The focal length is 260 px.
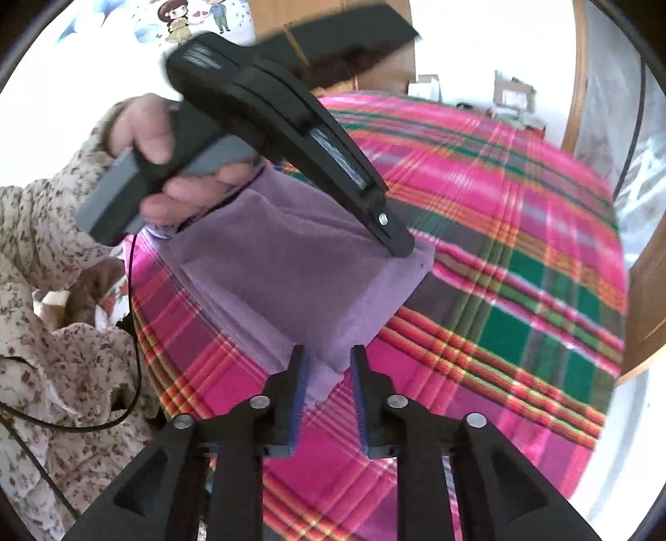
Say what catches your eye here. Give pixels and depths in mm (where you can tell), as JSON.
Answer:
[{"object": "folded purple cloth", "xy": [291, 271], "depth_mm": 209}, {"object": "floral sleeve", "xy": [50, 250]}, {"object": "black cable", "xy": [133, 333]}, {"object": "plaid-covered table", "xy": [520, 271], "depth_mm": 191}]

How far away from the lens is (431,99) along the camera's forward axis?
1.124m

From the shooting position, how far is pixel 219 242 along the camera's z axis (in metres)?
0.241

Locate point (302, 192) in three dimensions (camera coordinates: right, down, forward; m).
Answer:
(-0.031, -0.101, 0.266)

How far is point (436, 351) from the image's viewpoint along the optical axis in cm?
16.7

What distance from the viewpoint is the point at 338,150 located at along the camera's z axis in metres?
0.093

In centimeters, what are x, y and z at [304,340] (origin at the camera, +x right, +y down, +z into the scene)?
(-1.8, 3.8, 17.4)

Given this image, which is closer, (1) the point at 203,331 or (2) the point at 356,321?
(2) the point at 356,321

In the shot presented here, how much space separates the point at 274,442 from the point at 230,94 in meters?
0.128

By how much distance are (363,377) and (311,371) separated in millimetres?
63

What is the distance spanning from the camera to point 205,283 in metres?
0.217

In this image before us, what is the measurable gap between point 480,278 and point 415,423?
0.558 ft

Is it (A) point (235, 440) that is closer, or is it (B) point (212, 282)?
(A) point (235, 440)

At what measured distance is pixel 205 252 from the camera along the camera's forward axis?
0.239 m

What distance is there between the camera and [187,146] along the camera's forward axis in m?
0.102

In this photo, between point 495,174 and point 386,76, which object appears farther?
point 386,76

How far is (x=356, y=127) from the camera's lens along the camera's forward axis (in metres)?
0.430

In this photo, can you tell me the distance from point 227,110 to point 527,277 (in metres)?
0.255
